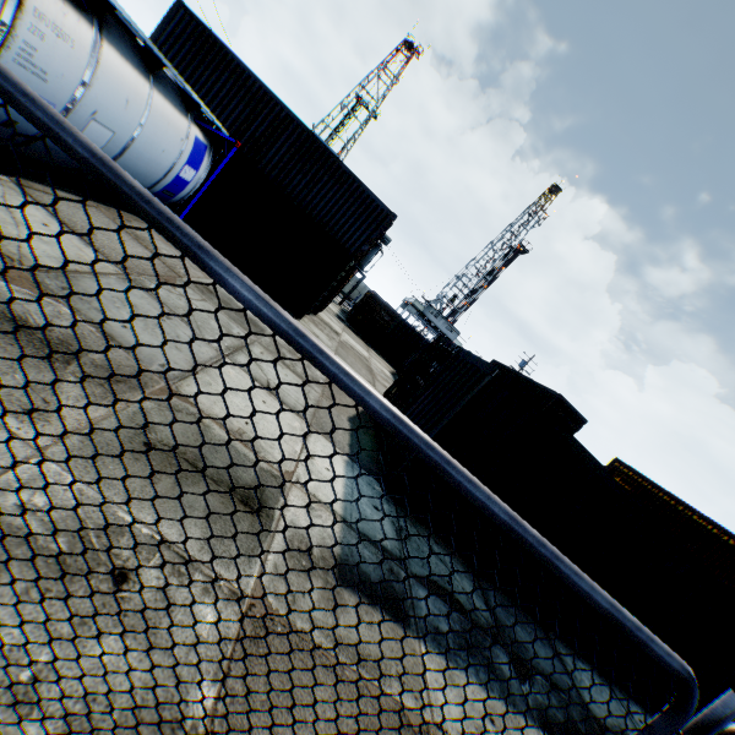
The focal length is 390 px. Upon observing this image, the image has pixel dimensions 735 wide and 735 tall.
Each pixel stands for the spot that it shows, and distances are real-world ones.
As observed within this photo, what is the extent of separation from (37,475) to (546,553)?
10.3 feet

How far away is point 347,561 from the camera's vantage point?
14.7 feet

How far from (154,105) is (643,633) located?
972 cm

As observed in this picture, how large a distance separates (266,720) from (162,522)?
1.55m

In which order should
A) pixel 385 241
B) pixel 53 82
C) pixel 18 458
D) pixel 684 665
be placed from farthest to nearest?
pixel 385 241
pixel 53 82
pixel 18 458
pixel 684 665

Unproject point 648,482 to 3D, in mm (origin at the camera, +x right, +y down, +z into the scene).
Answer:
(17536, 7141, 23893)

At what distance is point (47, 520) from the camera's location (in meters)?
2.49

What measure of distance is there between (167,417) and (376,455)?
508 centimetres

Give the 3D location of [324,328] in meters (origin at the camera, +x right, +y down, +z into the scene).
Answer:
(-1.93, -1.72, 17.68)

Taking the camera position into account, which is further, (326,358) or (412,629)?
(412,629)

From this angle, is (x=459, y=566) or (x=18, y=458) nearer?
(x=18, y=458)

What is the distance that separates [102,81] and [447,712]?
9307mm

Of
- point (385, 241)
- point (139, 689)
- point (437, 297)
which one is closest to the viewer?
point (139, 689)

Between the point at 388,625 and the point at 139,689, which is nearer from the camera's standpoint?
the point at 139,689

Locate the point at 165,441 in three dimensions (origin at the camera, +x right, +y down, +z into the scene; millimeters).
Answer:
(-1979, 732, 3893)

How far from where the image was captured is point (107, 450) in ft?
10.8

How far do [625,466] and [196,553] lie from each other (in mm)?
30130

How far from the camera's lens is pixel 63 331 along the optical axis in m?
4.12

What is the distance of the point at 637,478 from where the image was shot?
2469 centimetres

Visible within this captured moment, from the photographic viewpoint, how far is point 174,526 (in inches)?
124

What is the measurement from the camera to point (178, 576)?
282 cm

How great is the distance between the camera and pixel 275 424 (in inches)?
237

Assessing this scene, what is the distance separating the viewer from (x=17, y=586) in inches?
83.0
